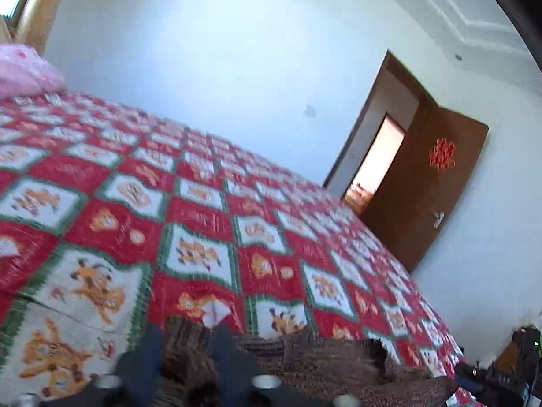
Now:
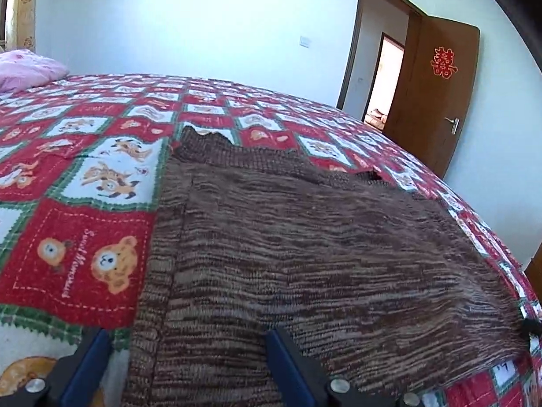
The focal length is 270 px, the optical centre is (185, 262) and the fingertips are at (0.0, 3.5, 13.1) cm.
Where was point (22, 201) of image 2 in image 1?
out of view
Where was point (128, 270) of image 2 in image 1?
out of view
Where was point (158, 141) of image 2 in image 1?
[136, 269]
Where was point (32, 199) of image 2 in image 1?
out of view
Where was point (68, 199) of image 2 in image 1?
out of view
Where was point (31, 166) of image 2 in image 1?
out of view
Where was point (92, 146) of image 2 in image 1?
[44, 267]
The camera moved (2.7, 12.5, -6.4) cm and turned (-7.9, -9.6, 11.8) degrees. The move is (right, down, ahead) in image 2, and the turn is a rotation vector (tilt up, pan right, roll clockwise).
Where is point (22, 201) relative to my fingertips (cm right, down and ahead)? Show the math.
In image 1: out of view, so can't triangulate
Depth by eye ~ 17.4 cm
Right of the camera ~ -12.3 cm
Down from the camera ~ -4.6 cm
From the fingertips = (right, down, depth) - fingertips = (-12.3, -4.6, 17.4) - (0.0, 3.5, 13.1) = (-12.3, -8.1, 4.3) cm
Between the fingers? no
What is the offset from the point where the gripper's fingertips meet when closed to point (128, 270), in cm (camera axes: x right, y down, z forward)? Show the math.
In image 1: out of view, so can't triangulate
Depth by eye ~ 14.4 cm
Right of the camera = (x - centre x) * depth / focal length = (128 - 185) * 14.4 / 270 = -3.0 cm
Down from the camera = (y - centre y) * depth / focal length = (270 - 262) * 14.4 / 270 = 0.4 cm
From the fingertips = (right, down, depth) - fingertips = (-3.0, 0.4, 14.4) - (0.0, 3.5, 13.1) = (-3.0, -3.1, 1.3) cm
Between the fingers? no
